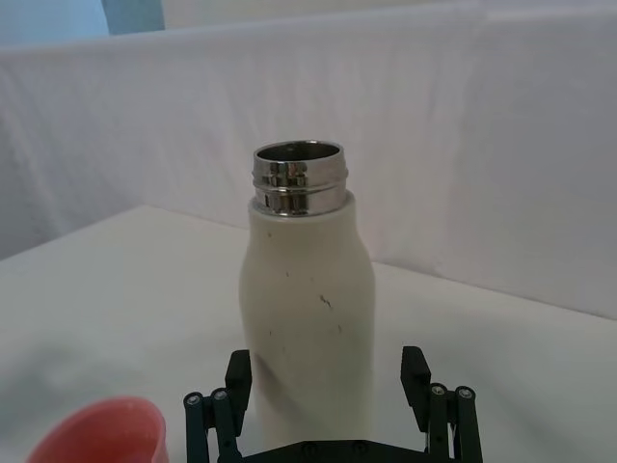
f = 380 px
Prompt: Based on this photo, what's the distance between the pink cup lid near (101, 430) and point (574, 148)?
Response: About 436 mm

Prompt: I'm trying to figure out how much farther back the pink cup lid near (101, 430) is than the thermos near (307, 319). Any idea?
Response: About 79 mm

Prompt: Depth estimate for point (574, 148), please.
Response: About 346 mm

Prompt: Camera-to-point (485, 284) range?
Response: About 450 mm

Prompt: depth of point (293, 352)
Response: About 159 mm

